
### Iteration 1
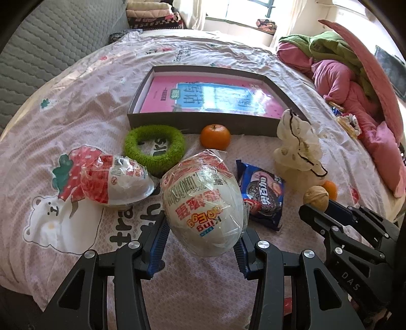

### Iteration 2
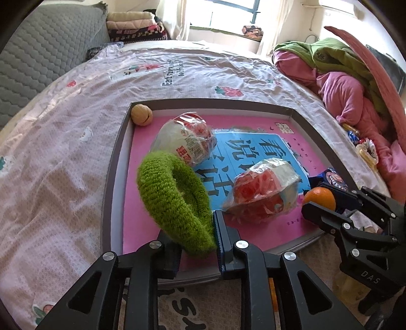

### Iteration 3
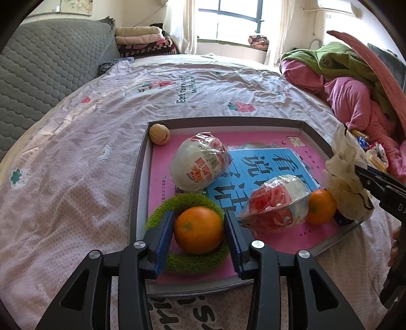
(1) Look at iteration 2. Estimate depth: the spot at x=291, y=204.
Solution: 4.4 inches
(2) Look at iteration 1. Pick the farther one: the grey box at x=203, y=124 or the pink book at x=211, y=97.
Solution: the pink book
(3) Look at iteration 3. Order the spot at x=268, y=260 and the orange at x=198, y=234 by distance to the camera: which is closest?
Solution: the spot at x=268, y=260
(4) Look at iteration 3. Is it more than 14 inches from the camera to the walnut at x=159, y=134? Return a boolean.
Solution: false
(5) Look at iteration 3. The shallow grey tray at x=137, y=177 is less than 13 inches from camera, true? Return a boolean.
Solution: true
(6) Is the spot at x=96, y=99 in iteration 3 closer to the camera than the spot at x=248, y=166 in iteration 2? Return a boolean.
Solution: false
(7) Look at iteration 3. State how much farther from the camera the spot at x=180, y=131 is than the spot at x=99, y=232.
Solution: 4.3 inches
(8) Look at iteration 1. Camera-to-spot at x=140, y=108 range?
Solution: 9.0 inches
